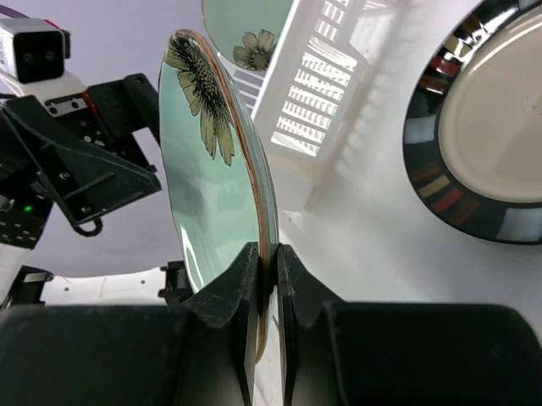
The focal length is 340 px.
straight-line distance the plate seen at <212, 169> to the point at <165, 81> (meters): 0.067
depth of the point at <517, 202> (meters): 0.243
